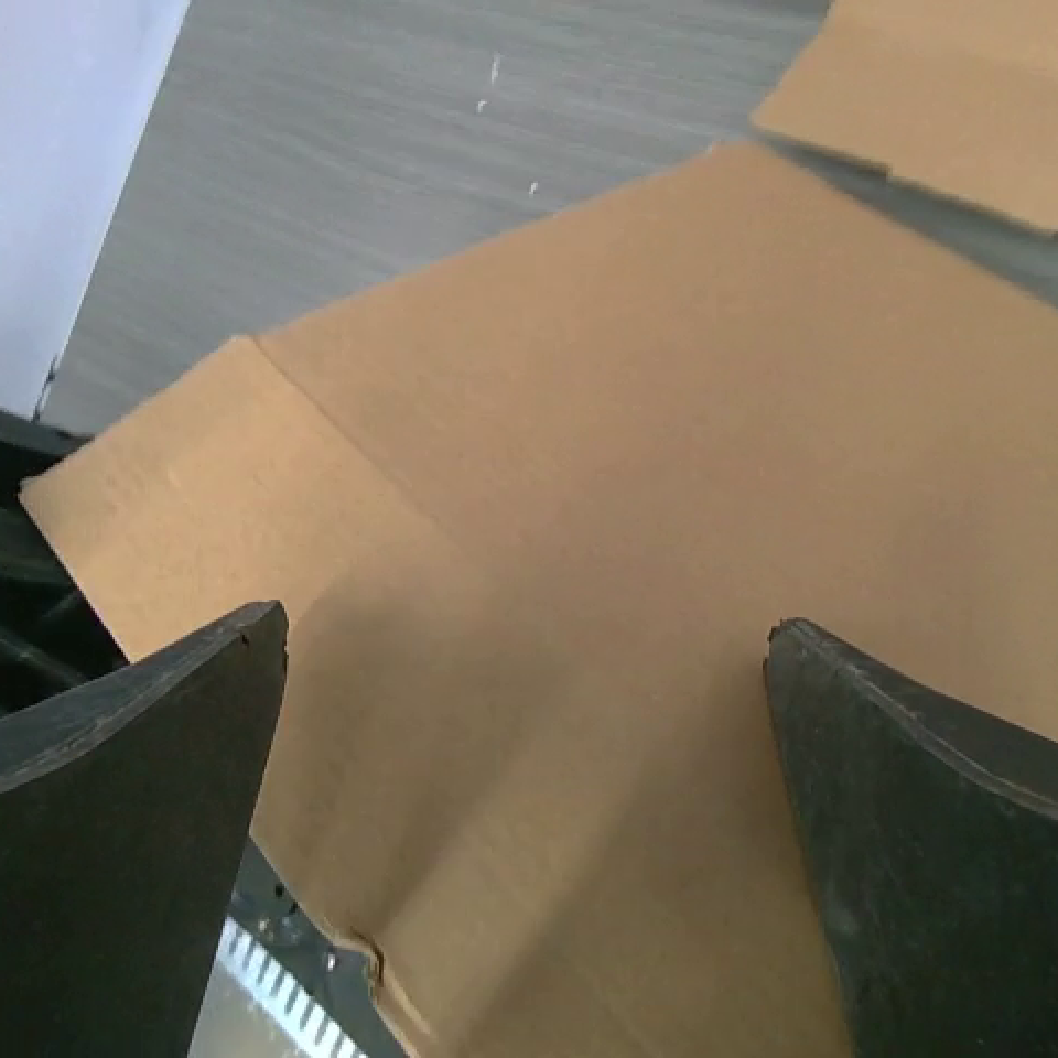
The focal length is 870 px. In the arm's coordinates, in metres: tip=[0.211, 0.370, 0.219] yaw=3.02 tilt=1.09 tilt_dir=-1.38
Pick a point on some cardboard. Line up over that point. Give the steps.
Cardboard: at (538, 479)
Where the gripper would land: (531, 632)
Offset right in the image ≈ -0.009 m
Offset up in the image ≈ 0.031 m
Image right, in the arm's axes = (cos(yaw), sin(yaw)) = (cos(3.02), sin(3.02)) = (-0.993, 0.121)
Image up, in the arm's axes = (-sin(yaw), cos(yaw)) = (-0.121, -0.993)
Move = offset right · image right + offset up · image up = -0.009 · (-0.993, 0.121) + 0.031 · (-0.121, -0.993) = (0.005, -0.032) m
New position = tip + move = (0.211, 0.370) + (0.005, -0.032) = (0.216, 0.338) m
Length of the move = √(0.005² + (-0.032)²) = 0.032 m
Already lined up (within 0.02 m)? 0.032 ≥ 0.02, so no
